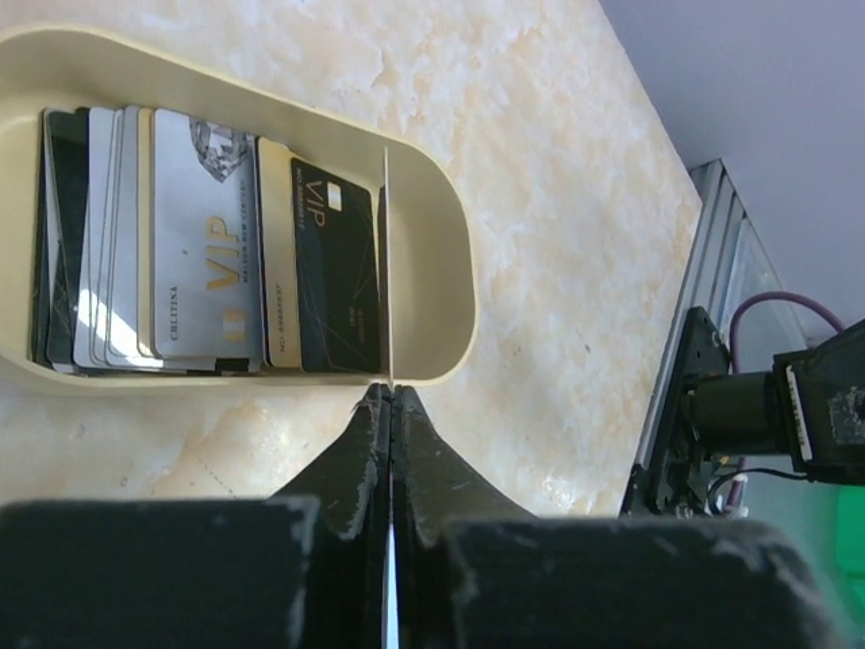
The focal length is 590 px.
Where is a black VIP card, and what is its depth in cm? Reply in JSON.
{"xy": [341, 337], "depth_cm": 23.9}
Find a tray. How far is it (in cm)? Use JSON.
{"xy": [65, 66], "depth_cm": 17.7}
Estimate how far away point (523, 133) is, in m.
0.380
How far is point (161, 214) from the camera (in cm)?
19.4
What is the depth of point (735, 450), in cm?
42.4
